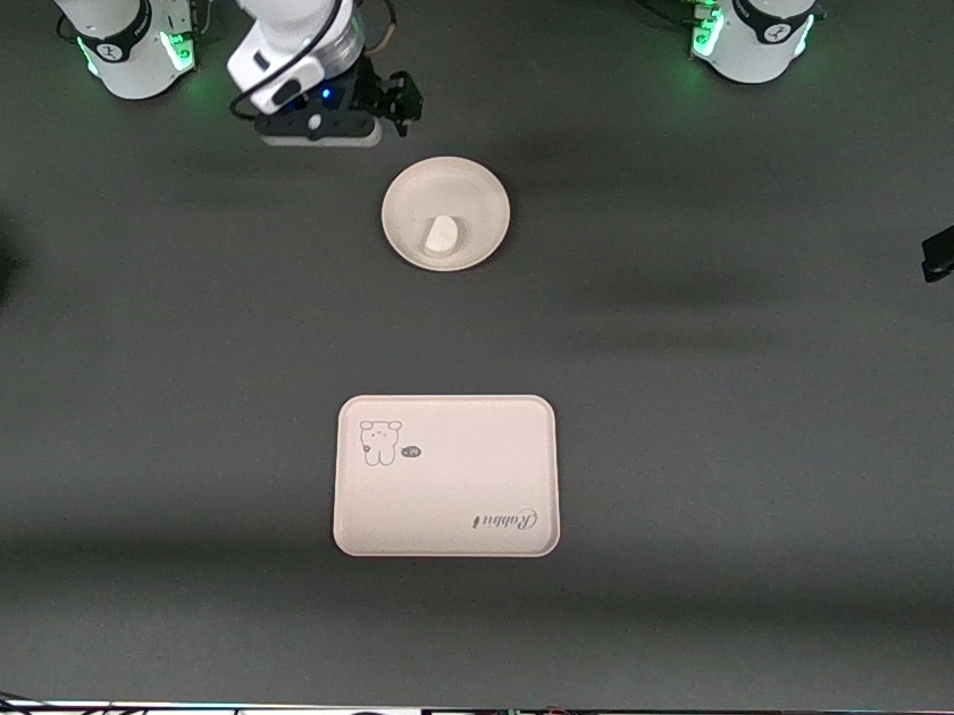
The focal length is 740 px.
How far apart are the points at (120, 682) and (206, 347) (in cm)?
45.4
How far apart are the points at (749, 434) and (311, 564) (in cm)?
62.4
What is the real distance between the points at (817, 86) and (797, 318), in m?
0.413
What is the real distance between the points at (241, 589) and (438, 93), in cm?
81.9
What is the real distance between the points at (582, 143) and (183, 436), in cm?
76.3
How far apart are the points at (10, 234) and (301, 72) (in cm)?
76.8
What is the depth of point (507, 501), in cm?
101.0
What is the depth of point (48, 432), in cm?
107.4
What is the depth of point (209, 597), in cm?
98.4
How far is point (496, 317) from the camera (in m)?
1.106
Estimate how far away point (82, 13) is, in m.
1.084
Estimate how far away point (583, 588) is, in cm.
96.8
